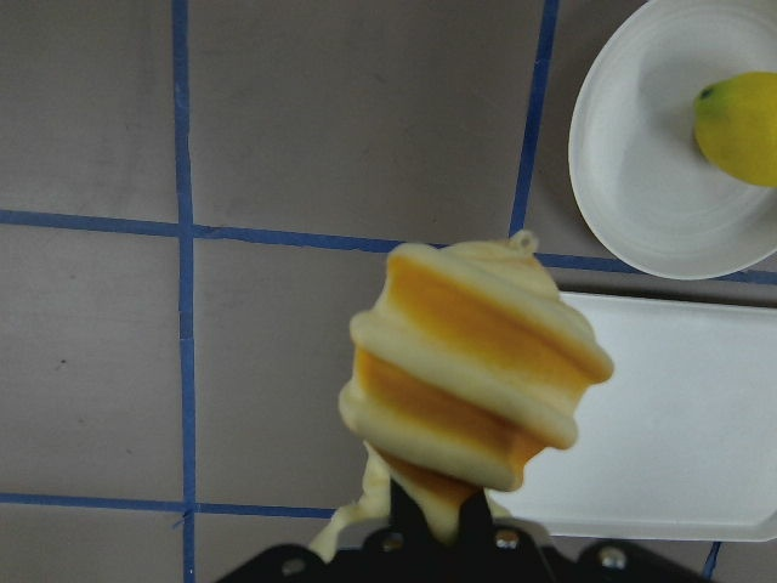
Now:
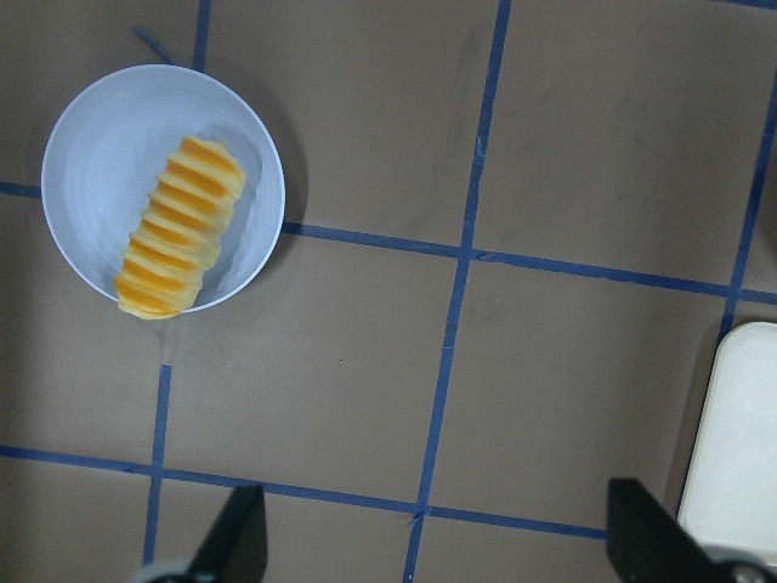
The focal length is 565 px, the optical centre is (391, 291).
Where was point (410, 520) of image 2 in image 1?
[179, 519]
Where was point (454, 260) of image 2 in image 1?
[175, 240]
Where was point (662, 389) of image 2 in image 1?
hidden
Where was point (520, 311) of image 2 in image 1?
[264, 294]
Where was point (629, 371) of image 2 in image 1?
hidden
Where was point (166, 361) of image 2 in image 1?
out of view
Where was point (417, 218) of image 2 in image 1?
[117, 191]
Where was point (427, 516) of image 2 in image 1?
[198, 514]
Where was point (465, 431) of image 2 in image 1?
[223, 427]
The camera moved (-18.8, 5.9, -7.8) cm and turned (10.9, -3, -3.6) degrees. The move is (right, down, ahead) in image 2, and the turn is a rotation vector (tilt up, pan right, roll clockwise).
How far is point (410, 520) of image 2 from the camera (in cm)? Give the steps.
In image 1: (179, 519)
Lens distortion: small
With the camera's turn undone = (179, 519) rotated by (-10.9, 3, 3.6) degrees = (175, 635)
Shift in x = 175 − 410 = -235 px
Pixels from centre = 175 − 391 = -216 px
Depth = (focal length × move right − pixels from centre × move ahead) / shift = (565 × (-18.8) − (-216) × (-7.8)) / (-235) = (-10622 − 1684.8) / (-235) = -12306.8 / (-235) = 52.4 cm
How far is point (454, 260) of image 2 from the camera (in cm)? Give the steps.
In image 1: (175, 240)
Lens distortion: small
With the camera's turn undone = (175, 240) rotated by (-10.9, 3, 3.6) degrees = (209, 335)
Shift in x = 209 − 454 = -245 px
Pixels from centre = 209 − 391 = -182 px
Depth = (focal length × move right − pixels from centre × move ahead) / shift = (565 × (-18.8) − (-182) × (-7.8)) / (-245) = (-10622 − 1419.6) / (-245) = -12041.6 / (-245) = 49.1 cm
